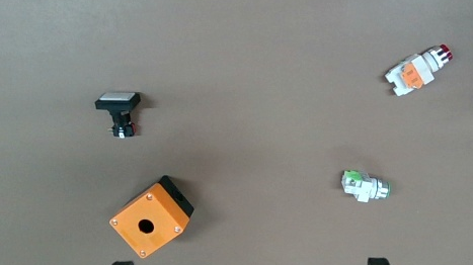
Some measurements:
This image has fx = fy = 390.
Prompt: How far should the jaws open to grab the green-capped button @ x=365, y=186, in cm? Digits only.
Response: 3.9

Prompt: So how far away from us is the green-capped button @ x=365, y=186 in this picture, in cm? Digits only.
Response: 53.2

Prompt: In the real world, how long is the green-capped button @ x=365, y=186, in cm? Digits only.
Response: 6.8

